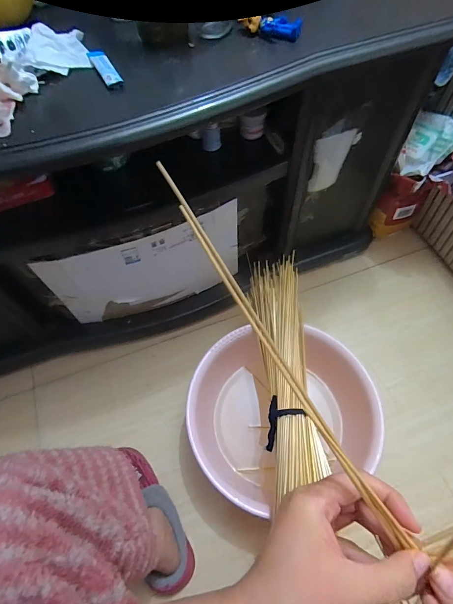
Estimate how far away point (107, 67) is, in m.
0.484
